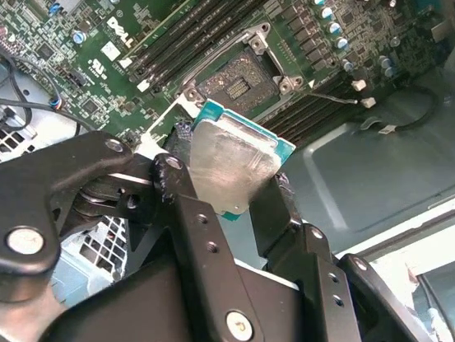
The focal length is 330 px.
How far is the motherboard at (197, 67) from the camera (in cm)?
29.4
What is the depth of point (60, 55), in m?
0.286
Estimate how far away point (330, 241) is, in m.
0.233
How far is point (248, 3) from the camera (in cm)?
25.9
